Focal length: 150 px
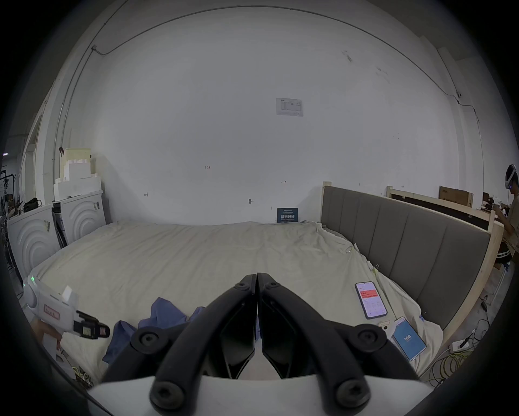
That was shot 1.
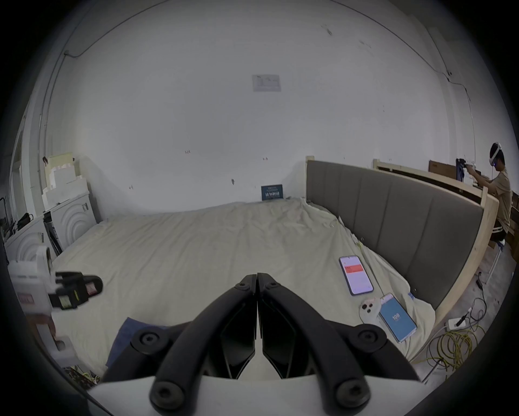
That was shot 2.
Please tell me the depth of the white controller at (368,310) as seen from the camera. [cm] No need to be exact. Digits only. 26
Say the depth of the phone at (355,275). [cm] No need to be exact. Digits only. 40
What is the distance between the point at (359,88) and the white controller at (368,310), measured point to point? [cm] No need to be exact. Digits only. 176
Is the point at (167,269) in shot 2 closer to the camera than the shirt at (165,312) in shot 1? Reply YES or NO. NO
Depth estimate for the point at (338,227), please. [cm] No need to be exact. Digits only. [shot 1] 86
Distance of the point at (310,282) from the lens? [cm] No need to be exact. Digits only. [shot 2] 42
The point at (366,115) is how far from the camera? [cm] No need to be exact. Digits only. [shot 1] 108
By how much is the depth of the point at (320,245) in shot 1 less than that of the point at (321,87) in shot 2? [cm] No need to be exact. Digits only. 24
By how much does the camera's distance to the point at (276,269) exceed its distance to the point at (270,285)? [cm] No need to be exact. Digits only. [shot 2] 40
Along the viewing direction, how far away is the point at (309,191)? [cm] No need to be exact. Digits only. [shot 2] 109
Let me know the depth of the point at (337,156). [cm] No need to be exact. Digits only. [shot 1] 117
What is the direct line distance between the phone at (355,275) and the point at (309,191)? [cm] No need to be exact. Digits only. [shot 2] 77
